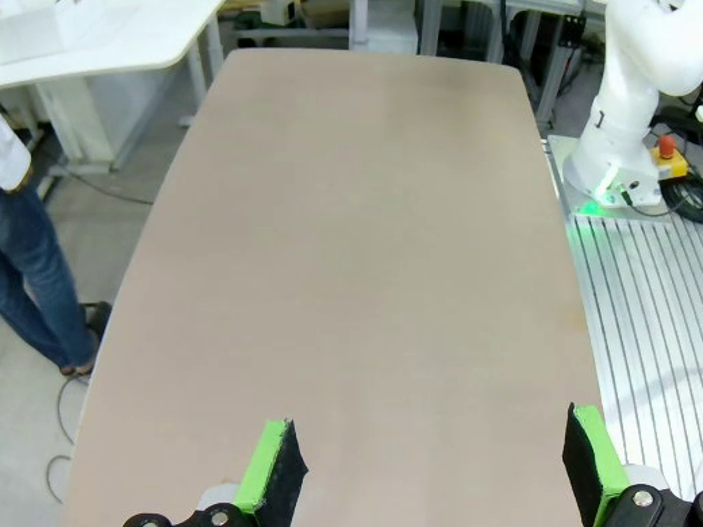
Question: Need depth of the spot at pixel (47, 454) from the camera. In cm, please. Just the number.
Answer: 129.5

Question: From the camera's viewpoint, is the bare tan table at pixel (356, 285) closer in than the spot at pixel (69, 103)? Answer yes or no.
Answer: yes

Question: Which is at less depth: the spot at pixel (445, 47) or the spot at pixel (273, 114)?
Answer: spot at pixel (273, 114)

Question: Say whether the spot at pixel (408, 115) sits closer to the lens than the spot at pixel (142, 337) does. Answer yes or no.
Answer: no

